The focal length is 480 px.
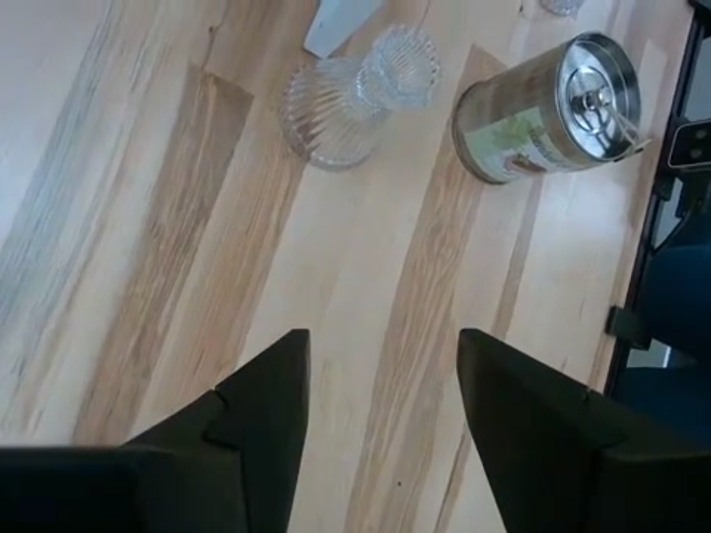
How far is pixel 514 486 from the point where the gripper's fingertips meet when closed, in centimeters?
3.9

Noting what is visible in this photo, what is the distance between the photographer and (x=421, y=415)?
0.313 m

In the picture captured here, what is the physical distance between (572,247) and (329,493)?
264 millimetres

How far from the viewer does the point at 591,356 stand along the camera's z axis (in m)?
0.389

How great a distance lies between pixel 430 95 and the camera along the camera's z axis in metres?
0.228

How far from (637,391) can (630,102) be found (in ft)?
0.827

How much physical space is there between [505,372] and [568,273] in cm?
33.3

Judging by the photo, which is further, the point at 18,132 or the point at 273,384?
the point at 18,132

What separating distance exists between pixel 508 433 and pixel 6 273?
0.783ft

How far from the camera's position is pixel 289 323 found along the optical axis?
0.279m

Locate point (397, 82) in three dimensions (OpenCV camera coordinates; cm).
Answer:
(2.0, -8.6, 22.4)

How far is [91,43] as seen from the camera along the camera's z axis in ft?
0.790

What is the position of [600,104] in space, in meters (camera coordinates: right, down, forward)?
(0.142, -0.094, 0.280)

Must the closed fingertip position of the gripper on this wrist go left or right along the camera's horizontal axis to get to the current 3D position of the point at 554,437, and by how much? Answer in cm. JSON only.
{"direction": "right", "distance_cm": 2.1}

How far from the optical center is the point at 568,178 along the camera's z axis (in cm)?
39.1

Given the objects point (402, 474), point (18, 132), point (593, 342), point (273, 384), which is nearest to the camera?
point (273, 384)

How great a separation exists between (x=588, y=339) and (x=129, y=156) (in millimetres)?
356

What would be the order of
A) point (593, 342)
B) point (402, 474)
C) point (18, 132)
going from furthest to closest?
point (593, 342) > point (402, 474) > point (18, 132)

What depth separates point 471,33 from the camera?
353 millimetres

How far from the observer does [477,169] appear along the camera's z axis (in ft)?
1.117

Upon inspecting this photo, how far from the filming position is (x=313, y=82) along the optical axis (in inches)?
10.65

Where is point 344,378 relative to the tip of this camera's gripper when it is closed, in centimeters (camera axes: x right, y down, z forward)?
(-1.4, 4.8, 18.3)

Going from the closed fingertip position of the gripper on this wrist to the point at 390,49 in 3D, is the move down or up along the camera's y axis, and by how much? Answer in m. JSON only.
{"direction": "up", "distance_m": 0.121}

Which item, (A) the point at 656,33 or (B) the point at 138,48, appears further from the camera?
(A) the point at 656,33

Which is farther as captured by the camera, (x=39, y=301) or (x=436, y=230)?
(x=436, y=230)

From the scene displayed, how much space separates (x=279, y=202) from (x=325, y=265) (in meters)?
0.047

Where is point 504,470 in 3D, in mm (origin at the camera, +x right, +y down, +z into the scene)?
(26, 36, 84)
